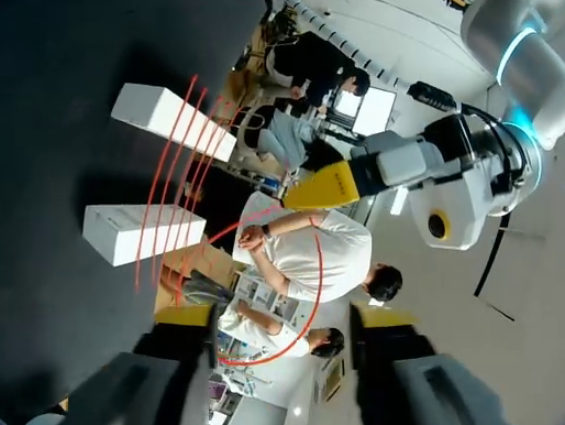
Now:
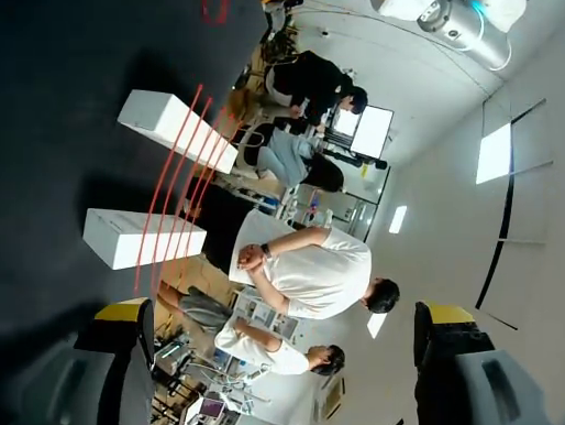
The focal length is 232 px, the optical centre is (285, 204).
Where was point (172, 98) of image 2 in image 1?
[164, 91]
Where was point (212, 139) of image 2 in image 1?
[209, 128]
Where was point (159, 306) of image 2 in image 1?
[162, 291]
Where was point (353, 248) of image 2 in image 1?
[351, 230]
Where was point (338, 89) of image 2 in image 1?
[339, 71]
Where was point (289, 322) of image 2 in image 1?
[290, 302]
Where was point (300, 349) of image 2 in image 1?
[300, 331]
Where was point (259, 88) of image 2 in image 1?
[260, 69]
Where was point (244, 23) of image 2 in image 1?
[241, 7]
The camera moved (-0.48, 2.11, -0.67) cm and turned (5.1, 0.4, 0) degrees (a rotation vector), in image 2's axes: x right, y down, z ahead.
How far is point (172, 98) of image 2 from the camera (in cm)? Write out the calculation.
Same point in image 1: (164, 91)
Lens distortion: too large to triangulate
Depth by eye ≈ 27.9 cm
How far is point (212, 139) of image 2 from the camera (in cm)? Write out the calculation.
Same point in image 1: (209, 128)
Lens distortion: too large to triangulate
Depth by eye ≈ 42.4 cm
